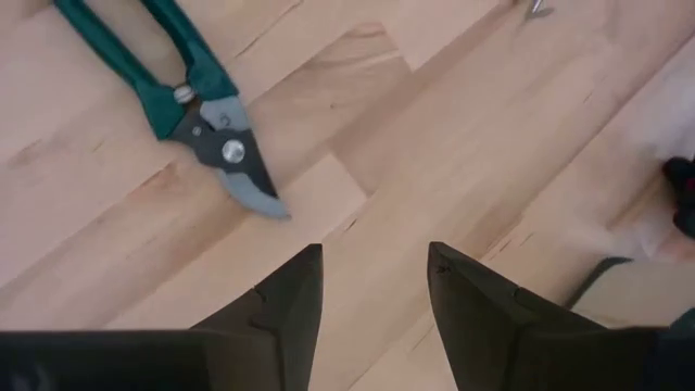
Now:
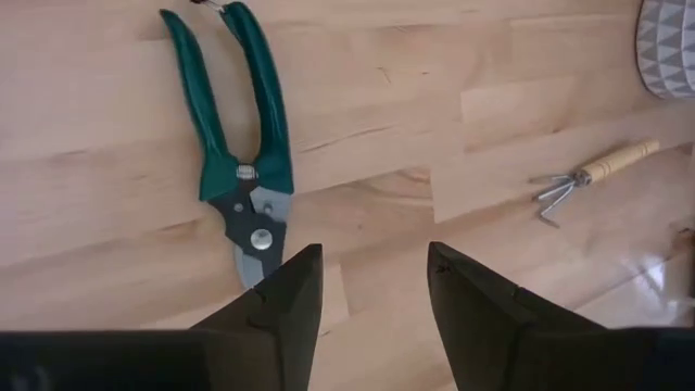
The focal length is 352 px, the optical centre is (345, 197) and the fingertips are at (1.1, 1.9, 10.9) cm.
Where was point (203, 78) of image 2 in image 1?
[101, 27]
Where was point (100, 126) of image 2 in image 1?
[39, 113]
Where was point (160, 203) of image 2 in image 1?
[129, 160]
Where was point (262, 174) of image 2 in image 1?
[199, 87]
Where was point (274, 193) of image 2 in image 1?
[221, 102]
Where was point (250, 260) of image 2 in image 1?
[235, 176]
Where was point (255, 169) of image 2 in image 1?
[191, 87]
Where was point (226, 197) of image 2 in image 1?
[180, 126]
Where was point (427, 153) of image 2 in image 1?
[365, 4]
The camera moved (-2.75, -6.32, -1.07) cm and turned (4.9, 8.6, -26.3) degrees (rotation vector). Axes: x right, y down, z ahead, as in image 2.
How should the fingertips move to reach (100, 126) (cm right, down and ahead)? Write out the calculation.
Match in image 1: (39, 113)
Lens distortion: small
Corrected for the turn = (39, 113) rotated by (-4.9, -8.6, 26.3) degrees = (22, -18)
Disparity in y = -18 − 126 = -144 px
Pixels from centre = -18 − 197 = -215 px
Depth = (focal length × move down − pixels from centre × move ahead) ÷ disparity = (352 × (-6.32) − (-215) × (-1.07)) ÷ (-144) = (-2224.64 − 230.05) ÷ (-144) = -2454.69 ÷ (-144) = 17.0 cm
Right of the camera ≈ -12.0 cm
Down from the camera ≈ -3.5 cm
From the fingertips = (right, down, depth) − fingertips = (-12.0, -3.5, 17.0) − (1.1, 1.9, 10.9) = (-13.1, -5.4, 6.1) cm
Between the fingers? no
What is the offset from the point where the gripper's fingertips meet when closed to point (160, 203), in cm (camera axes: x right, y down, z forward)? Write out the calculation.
Match in image 1: (129, 160)
Lens distortion: small
Corrected for the turn = (129, 160) rotated by (-4.9, -8.6, 26.3) degrees = (92, 75)
Disparity in y = 75 − 203 = -128 px
Pixels from centre = 75 − 197 = -122 px
Depth = (focal length × move down − pixels from centre × move ahead) ÷ disparity = (352 × (-6.32) − (-122) × (-1.07)) ÷ (-128) = (-2224.64 − 130.54) ÷ (-128) = -2355.18 ÷ (-128) = 18.4 cm
Right of the camera = (x − centre x) × depth ÷ focal length = (160 − 345) × 18.4 ÷ 352 = -9.7 cm
Down from the camera = (y − centre y) × depth ÷ focal length = (203 − 197) × 18.4 ÷ 352 = 0.3 cm
From the fingertips = (right, down, depth) − fingertips = (-9.7, 0.3, 18.4) − (1.1, 1.9, 10.9) = (-10.8, -1.6, 7.5) cm
Between the fingers? no
